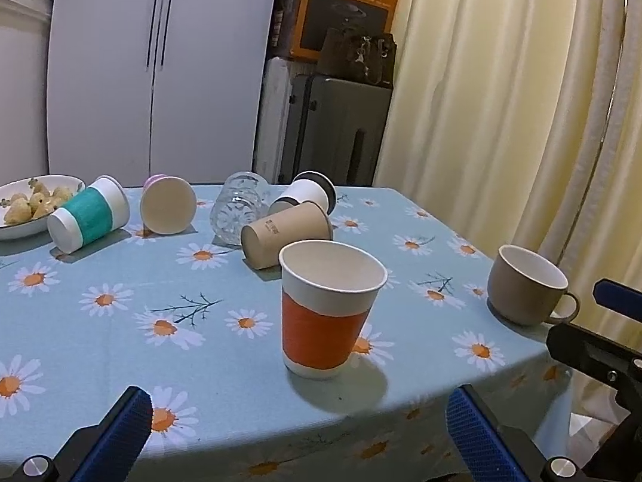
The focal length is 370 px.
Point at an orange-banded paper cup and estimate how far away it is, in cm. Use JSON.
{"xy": [318, 334], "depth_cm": 25.7}
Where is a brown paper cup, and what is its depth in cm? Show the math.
Location: (304, 220)
Edge pixels: (244, 252), (327, 216)
Size in the image = √((327 - 244)² + (252 - 216)²) = 90 px
Real size ≈ 10.2 cm
Depth = focal length × real size / size in the image = 370 × 10.2 / 90 = 41.9 cm
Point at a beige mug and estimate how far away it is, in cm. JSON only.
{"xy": [527, 285], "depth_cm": 35.6}
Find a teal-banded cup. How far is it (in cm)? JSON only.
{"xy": [98, 210], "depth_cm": 38.3}
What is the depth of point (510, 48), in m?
0.836
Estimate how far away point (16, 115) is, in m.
0.942
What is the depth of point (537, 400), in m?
0.401
